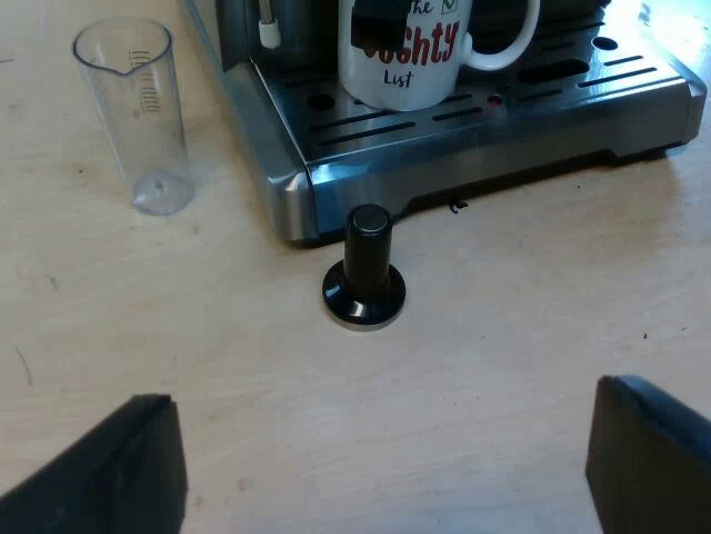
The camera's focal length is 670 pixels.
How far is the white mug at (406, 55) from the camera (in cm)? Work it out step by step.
True size ≈ 11.8 cm
Endpoints: (339, 55), (520, 55)
Size in the image = 520 - 339 = 181 px
Depth = focal length · true size / size in the image = 670 · 11.8 / 181 = 43.7 cm
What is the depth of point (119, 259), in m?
0.415
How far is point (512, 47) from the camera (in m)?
0.440
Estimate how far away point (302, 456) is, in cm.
34.1
